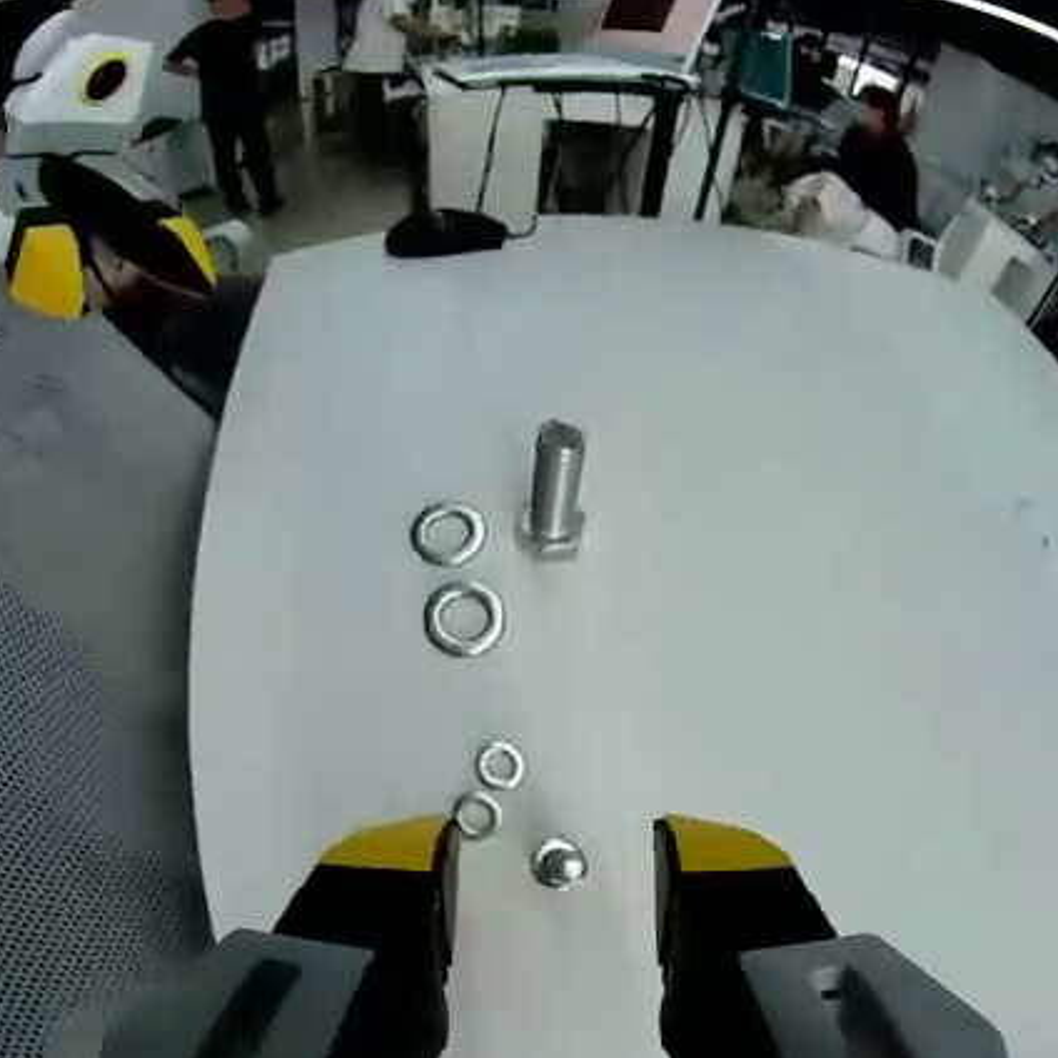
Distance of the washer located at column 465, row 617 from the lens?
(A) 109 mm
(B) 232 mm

B

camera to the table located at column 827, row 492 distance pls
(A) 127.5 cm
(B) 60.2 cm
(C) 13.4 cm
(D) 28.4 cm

D

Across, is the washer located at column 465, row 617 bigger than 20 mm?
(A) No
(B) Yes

B

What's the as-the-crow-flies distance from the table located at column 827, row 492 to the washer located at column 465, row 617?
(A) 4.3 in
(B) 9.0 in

B

